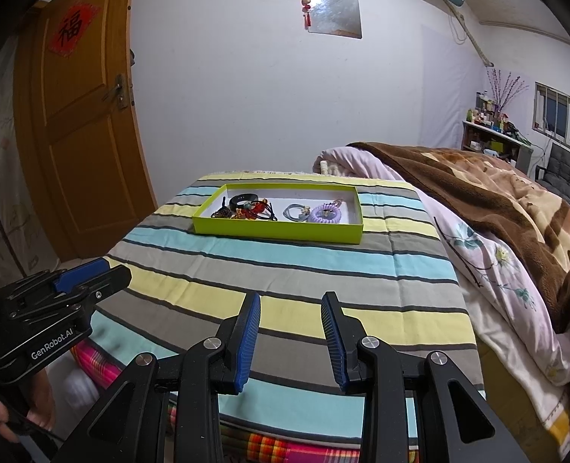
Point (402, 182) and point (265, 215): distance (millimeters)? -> 368 mm.
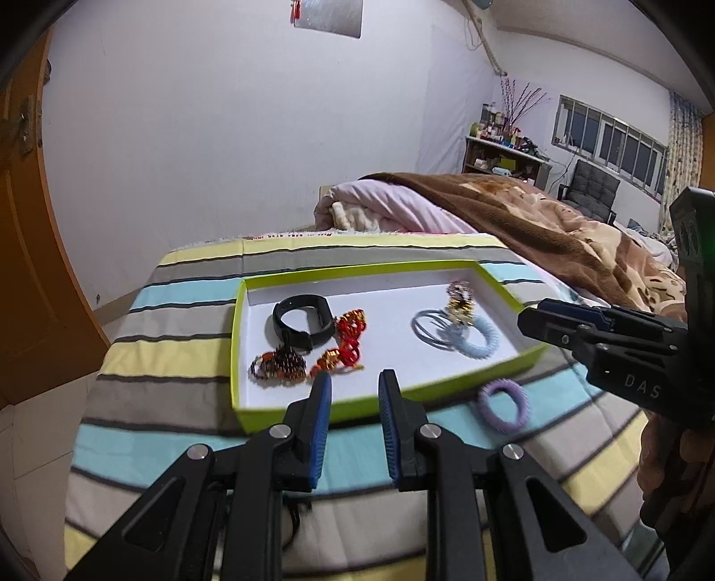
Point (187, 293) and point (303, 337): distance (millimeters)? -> 169 mm.
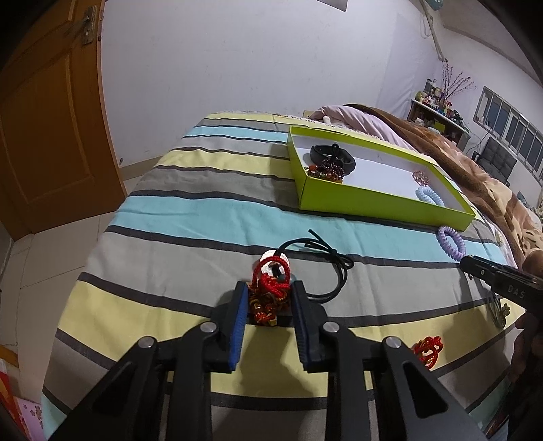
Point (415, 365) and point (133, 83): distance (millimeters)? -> 1271 mm.
